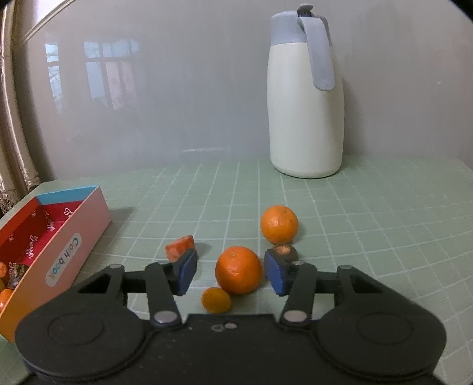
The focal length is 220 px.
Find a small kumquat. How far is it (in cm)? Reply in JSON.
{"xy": [216, 300], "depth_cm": 14.9}
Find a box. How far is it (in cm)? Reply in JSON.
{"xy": [74, 237], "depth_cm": 20.0}
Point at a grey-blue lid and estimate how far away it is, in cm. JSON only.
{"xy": [286, 29], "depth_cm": 22.8}
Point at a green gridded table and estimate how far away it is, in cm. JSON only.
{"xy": [369, 237], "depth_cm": 20.1}
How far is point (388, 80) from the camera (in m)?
0.313
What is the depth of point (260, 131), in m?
0.418
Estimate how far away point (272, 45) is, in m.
0.264
